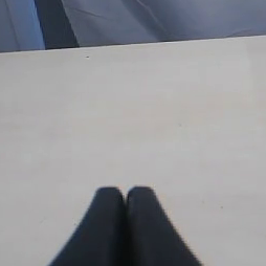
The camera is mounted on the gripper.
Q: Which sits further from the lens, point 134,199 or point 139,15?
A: Point 139,15, it's more distant.
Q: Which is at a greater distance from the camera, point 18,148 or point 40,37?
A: I'd go with point 40,37.
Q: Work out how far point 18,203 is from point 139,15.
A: It's about 56.1 cm.
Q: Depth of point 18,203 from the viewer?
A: I'd say 44.3 cm.
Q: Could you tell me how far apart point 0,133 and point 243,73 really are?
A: approx 27.7 cm
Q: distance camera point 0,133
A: Estimated at 54.3 cm.
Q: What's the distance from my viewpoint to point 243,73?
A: Its depth is about 58.6 cm.
